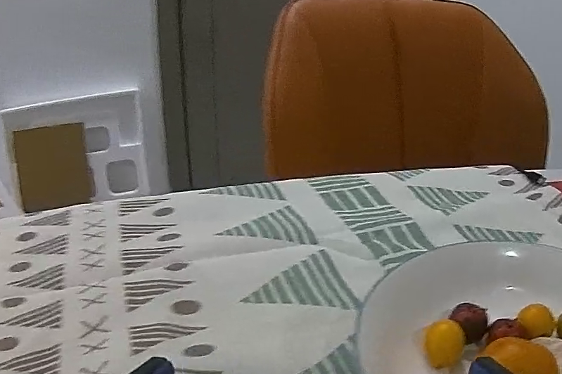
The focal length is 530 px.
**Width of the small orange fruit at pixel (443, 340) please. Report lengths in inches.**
Maybe 1 in.

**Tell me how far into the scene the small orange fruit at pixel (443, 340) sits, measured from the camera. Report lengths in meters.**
0.29 m or so.

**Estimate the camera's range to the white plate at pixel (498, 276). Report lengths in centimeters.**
Approximately 33 cm.

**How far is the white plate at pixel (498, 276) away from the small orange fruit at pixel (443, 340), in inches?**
Roughly 3 in.

